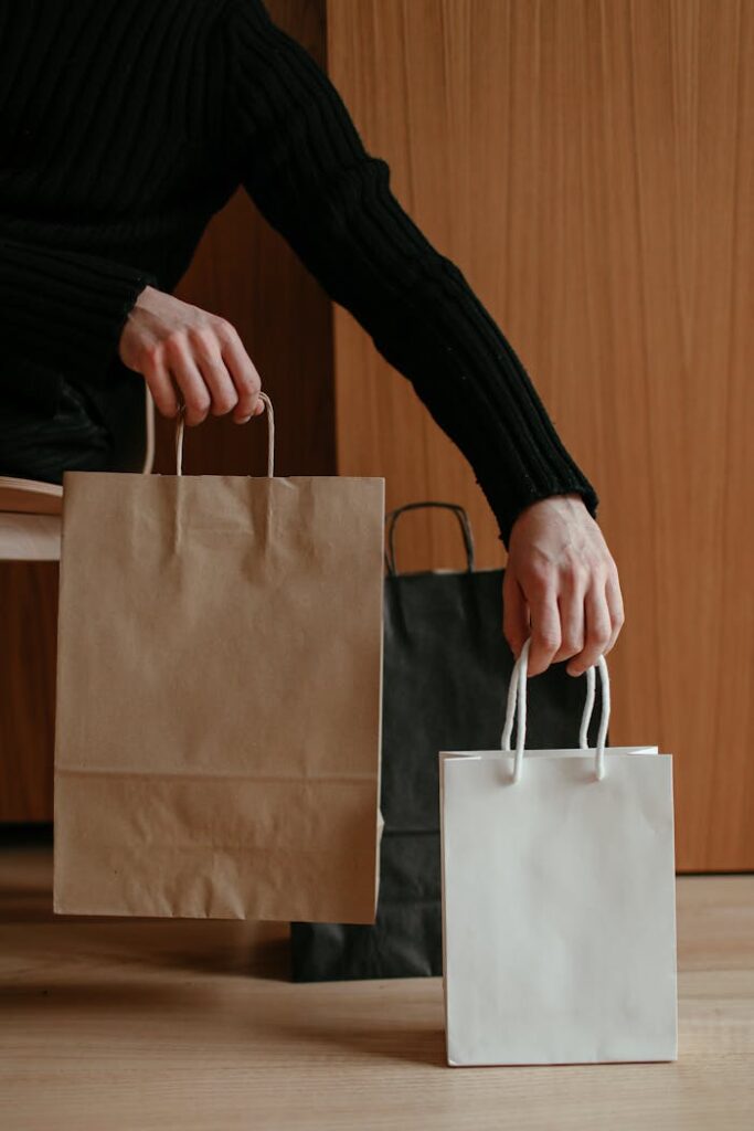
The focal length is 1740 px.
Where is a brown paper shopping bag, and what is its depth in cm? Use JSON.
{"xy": [218, 697], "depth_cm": 121.2}
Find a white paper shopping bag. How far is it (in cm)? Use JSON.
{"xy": [559, 899], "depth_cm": 116.7}
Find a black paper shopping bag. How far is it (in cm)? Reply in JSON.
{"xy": [420, 726], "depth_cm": 143.9}
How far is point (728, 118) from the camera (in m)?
1.660
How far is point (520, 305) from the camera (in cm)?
167.0
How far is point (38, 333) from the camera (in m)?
1.269
